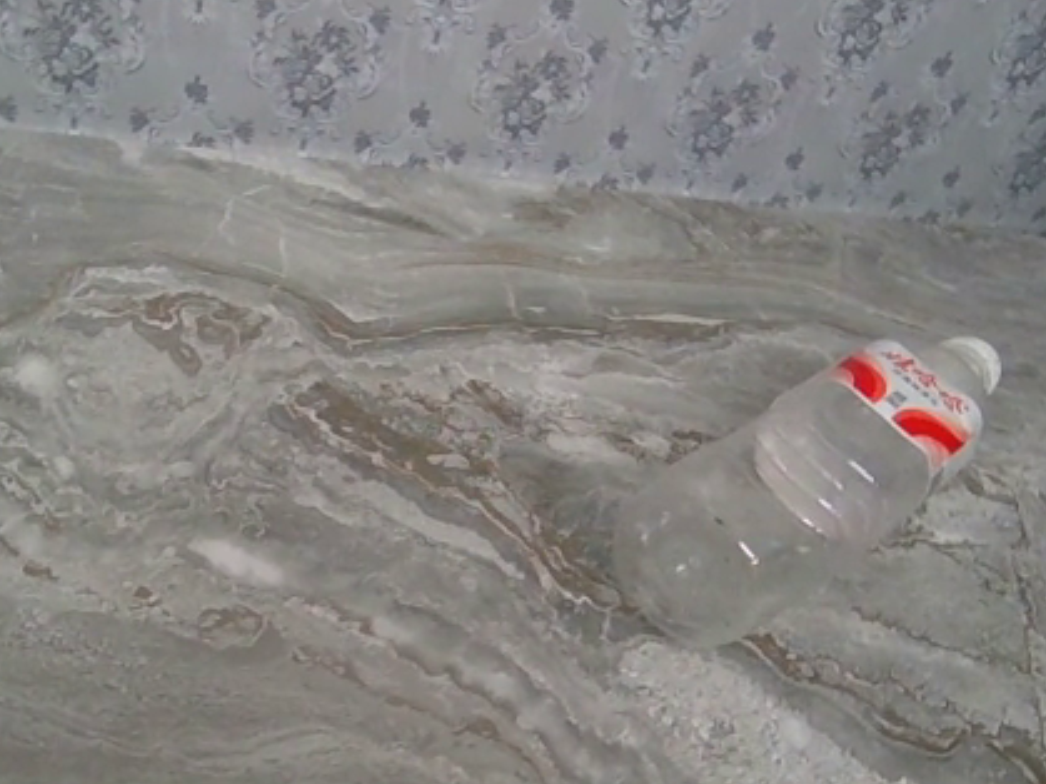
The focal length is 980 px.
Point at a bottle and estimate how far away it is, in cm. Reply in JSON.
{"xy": [740, 530], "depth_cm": 30.5}
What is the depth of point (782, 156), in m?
0.572
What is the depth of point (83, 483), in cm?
33.7
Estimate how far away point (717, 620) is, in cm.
32.4
